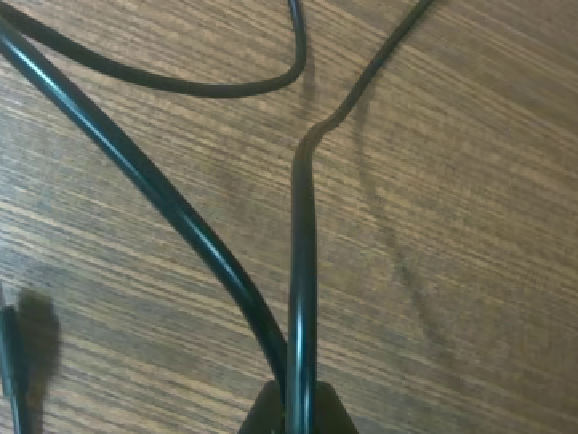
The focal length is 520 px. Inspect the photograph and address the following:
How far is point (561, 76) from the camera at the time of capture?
0.609ft

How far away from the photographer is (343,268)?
15.2 cm

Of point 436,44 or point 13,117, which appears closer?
point 13,117

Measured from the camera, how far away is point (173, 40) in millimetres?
158

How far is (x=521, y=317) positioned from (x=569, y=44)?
0.106 metres

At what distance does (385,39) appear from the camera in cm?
17.4

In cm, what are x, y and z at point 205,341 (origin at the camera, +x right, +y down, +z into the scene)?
(-2.2, 3.3, 13.9)

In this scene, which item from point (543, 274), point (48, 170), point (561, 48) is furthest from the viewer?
point (561, 48)

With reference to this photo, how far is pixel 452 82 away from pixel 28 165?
13.4cm

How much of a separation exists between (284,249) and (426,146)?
59 millimetres

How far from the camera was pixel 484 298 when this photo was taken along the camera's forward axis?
15.9 centimetres

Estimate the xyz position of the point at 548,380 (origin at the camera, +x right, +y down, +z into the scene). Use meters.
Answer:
(0.080, 0.050, 0.157)

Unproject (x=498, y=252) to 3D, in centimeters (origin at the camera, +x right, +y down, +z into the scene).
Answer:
(6.7, 1.1, 16.4)

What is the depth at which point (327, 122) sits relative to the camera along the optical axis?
0.531 ft

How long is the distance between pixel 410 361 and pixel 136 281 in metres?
0.080

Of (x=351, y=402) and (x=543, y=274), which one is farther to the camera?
(x=543, y=274)

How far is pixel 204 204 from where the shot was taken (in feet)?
0.486

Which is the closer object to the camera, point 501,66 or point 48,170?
point 48,170

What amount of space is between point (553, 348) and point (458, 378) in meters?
0.034

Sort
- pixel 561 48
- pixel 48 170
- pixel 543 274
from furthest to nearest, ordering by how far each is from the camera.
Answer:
pixel 561 48 → pixel 543 274 → pixel 48 170

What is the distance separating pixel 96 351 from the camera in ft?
0.437

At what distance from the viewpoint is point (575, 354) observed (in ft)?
0.526

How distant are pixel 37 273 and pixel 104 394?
0.117 feet
